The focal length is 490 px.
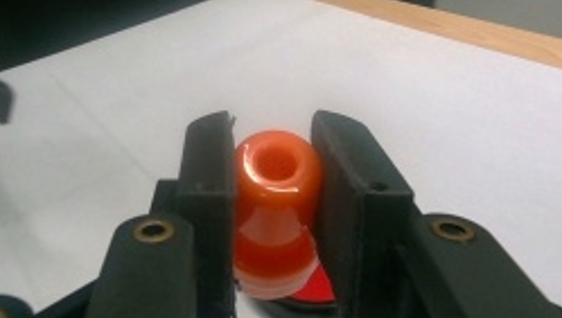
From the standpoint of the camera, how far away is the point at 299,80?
411mm

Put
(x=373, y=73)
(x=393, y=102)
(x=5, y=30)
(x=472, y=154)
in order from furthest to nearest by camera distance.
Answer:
(x=5, y=30) > (x=373, y=73) > (x=393, y=102) > (x=472, y=154)

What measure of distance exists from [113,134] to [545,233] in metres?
0.284

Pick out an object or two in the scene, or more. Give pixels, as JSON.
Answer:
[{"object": "orange stamp", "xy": [271, 195]}]

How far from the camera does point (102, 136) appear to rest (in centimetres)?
36.2

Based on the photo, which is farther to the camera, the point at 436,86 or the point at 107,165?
the point at 436,86

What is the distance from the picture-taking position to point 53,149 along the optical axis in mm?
352

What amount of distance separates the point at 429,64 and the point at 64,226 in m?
0.307

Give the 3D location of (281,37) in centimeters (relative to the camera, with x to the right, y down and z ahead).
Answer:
(-0.1, -12.1, 48.4)

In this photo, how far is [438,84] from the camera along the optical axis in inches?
15.31

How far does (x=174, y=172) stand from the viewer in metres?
0.322

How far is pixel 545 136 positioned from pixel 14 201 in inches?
13.49

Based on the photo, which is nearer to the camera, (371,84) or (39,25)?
(371,84)

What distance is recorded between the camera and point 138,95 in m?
0.410

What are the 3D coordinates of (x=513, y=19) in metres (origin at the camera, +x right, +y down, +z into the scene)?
(0.747, -0.455, 1.638)

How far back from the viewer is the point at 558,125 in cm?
33.5

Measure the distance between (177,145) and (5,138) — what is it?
5.75 inches

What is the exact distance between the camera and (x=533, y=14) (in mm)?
1594
